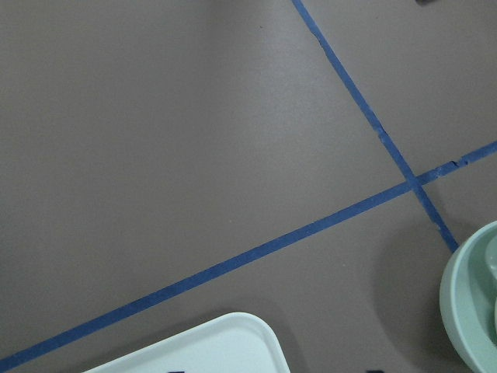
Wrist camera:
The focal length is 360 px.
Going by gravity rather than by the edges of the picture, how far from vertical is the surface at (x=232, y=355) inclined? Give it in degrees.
90
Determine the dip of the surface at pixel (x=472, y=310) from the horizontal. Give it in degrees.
24
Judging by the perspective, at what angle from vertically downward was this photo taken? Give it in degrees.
19
